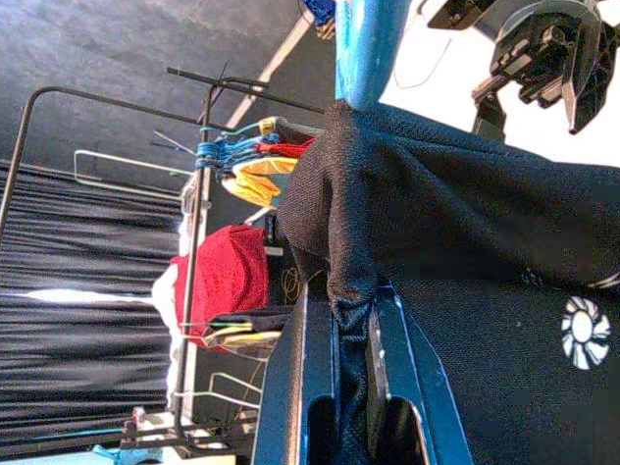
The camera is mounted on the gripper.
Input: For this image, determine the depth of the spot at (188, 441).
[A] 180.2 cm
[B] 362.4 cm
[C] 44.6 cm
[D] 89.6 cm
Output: [D] 89.6 cm
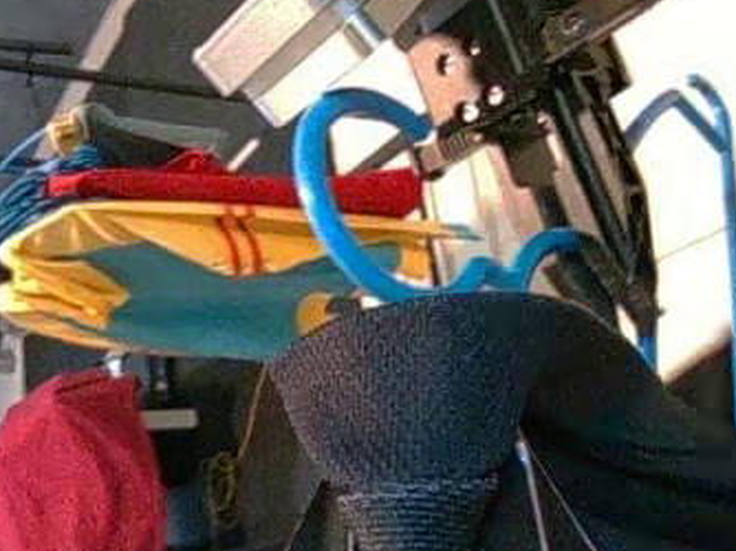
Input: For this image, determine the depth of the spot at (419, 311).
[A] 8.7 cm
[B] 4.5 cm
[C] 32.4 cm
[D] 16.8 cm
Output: [A] 8.7 cm
